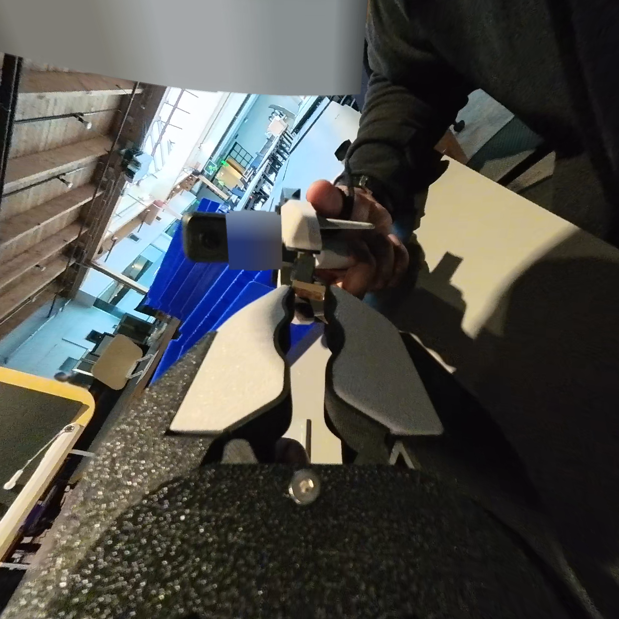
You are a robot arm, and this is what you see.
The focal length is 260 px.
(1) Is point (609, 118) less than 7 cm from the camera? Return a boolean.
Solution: False
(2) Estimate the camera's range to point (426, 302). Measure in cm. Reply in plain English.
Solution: 21.7 cm, roughly.
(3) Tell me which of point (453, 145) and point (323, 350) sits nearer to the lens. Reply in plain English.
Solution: Point (323, 350) is closer to the camera.
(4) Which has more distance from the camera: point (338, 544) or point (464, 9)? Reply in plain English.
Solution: I think point (464, 9).
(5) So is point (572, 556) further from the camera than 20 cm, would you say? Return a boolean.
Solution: False
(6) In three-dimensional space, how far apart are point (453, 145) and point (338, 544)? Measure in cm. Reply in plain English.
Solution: My estimate is 155.9 cm.
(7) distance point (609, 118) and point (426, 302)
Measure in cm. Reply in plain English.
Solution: Approximately 13.5 cm.
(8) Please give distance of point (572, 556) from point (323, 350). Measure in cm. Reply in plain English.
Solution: Approximately 21.4 cm.
